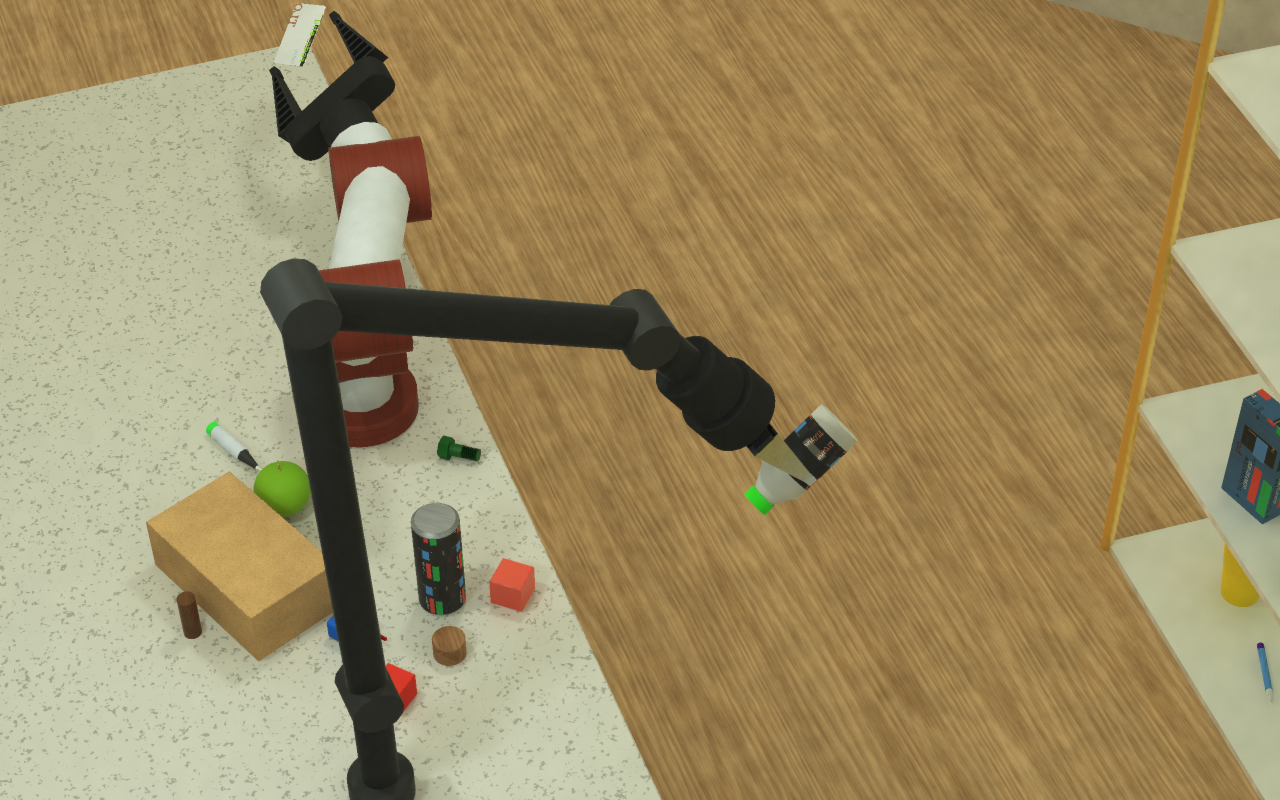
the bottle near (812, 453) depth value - 2.31 m.
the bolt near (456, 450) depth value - 2.74 m.
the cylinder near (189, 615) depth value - 2.53 m.
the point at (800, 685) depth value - 3.45 m.
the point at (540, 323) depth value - 2.05 m.
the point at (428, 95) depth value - 4.50 m.
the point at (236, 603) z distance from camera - 2.50 m.
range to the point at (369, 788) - 2.37 m.
